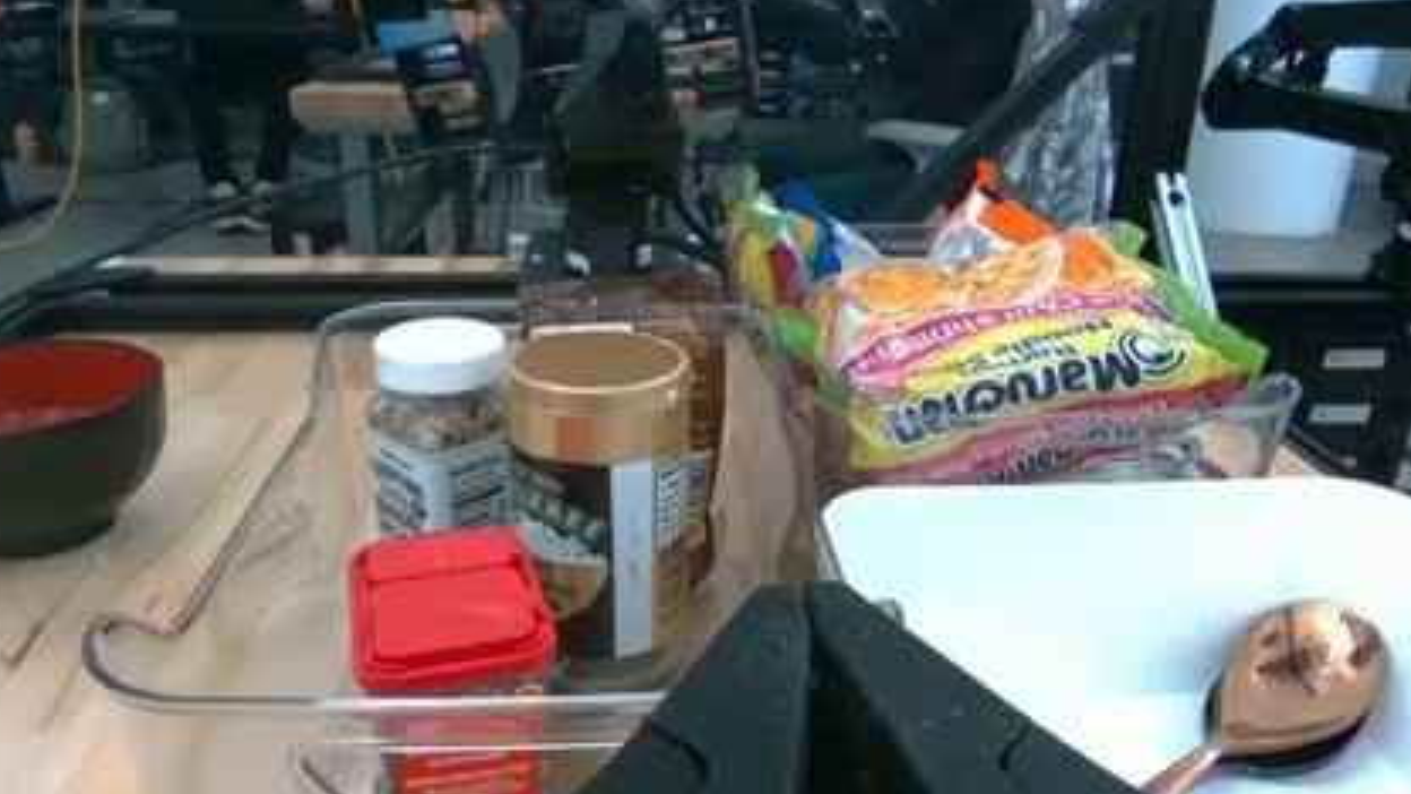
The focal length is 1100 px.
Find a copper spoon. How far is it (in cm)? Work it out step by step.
Position in the image: (1304, 663)
Edge pixels: (1235, 644), (1278, 751)
Span in pixels = sqrt((1278 - 1235)^2 + (751 - 644)^2) = 115 px
True span ≈ 3.3 cm
Distance from the camera = focal length * true span / span in pixels = 1100 * 3.3 / 115 = 31.6 cm
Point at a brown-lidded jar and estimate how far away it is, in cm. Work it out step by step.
Position in the image: (595, 381)
Edge pixels: (513, 510), (686, 510)
Span in pixels = 686 - 513 = 173 px
True span ≈ 5.6 cm
Distance from the camera = focal length * true span / span in pixels = 1100 * 5.6 / 173 = 35.6 cm
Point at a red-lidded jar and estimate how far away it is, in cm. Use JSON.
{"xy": [452, 622], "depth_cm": 26.9}
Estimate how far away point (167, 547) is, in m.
0.463
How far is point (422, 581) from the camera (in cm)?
28.5
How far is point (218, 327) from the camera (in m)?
0.727
